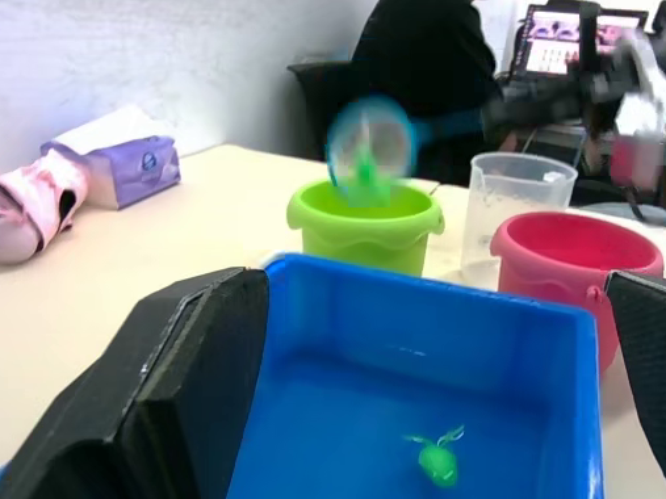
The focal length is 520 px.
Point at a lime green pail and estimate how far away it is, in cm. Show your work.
Position in the image: (382, 237)
Opposite edges: (288, 207), (428, 234)
Size in pixels = sqrt((428 - 288)**2 + (234 - 207)**2) = 143 px
Real size ~ 9.8 cm
Depth = focal length * real size / size in pixels = 520 * 9.8 / 143 = 35.6 cm
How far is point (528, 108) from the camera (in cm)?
36.3
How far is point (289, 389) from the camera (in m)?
0.297
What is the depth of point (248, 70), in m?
0.841
